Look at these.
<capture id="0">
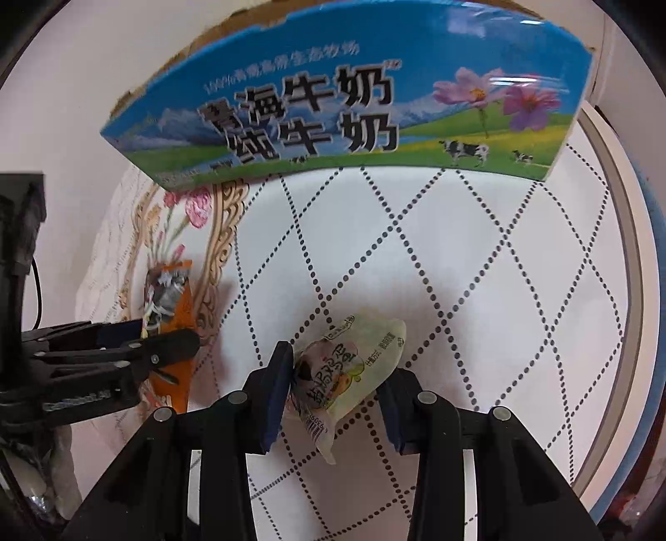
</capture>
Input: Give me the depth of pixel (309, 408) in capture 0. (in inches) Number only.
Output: 3.7
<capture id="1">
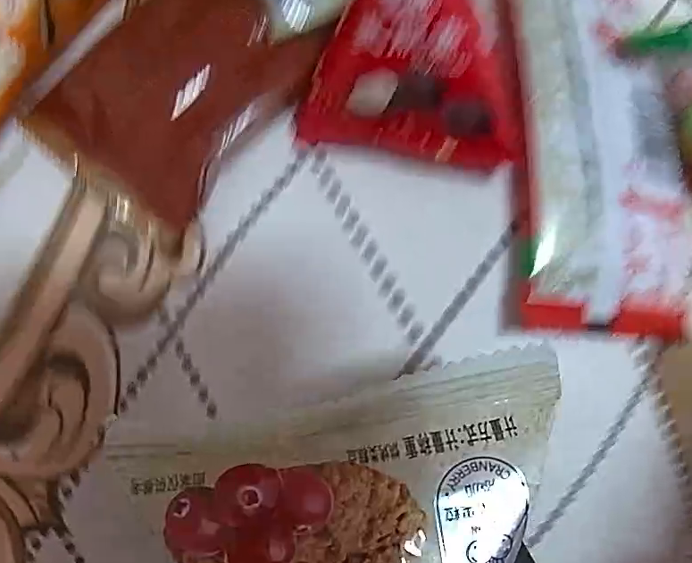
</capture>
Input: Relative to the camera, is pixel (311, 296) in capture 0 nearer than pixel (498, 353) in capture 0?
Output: no
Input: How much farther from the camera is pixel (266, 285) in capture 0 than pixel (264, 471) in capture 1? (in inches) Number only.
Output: 2.8
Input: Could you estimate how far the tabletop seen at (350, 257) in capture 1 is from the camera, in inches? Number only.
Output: 6.2
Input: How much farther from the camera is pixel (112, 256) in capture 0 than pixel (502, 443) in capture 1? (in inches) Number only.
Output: 7.4
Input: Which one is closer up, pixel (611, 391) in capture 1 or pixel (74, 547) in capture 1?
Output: pixel (74, 547) in capture 1
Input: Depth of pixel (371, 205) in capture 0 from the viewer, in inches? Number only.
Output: 5.6
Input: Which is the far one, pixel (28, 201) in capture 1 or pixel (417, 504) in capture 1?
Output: pixel (28, 201) in capture 1
